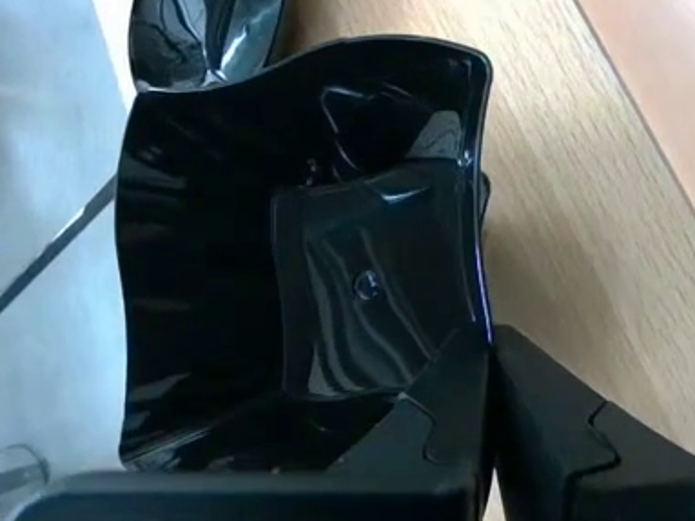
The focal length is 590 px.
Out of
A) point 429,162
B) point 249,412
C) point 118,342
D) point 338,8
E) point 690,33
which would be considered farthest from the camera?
point 118,342

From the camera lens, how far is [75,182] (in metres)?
2.308

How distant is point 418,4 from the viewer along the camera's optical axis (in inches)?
7.14

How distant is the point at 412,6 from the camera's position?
0.598 feet

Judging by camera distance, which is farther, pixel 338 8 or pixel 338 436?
pixel 338 8

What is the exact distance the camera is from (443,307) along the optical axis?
0.454ft

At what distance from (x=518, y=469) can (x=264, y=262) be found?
100 millimetres

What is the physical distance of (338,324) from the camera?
156mm

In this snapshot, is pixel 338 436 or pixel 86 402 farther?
pixel 86 402

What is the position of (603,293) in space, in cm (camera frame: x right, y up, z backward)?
(6.6, -0.8, -14.4)

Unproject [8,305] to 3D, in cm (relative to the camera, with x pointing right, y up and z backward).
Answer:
(-143.4, -19.4, -276.9)

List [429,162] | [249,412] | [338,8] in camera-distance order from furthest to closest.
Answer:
1. [338,8]
2. [249,412]
3. [429,162]

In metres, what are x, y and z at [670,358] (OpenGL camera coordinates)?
(0.078, -0.024, -0.133)

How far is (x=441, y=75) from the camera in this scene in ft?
0.412

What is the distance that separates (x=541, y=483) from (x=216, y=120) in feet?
0.370

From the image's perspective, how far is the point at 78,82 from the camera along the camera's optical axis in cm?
226.3

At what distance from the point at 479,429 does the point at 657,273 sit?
0.093 m

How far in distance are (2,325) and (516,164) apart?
3.096 meters

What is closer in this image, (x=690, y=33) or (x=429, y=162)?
(x=429, y=162)

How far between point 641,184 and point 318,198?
82mm

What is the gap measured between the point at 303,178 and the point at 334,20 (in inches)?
3.07

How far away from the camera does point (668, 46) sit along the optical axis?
0.846 feet

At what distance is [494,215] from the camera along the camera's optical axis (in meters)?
0.165
